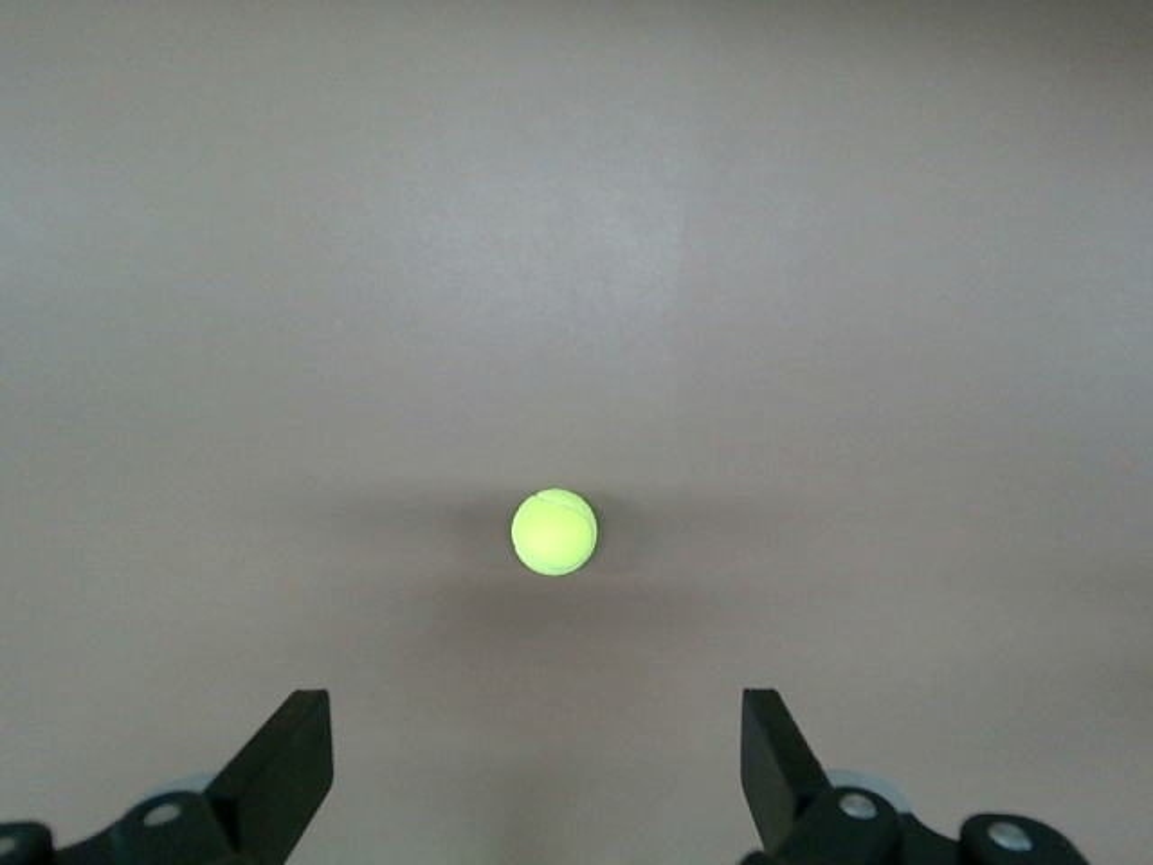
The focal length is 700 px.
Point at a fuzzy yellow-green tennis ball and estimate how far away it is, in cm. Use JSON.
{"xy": [553, 523], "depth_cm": 49.4}
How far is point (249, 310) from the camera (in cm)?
53.9
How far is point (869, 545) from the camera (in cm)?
57.1
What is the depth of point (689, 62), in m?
0.51
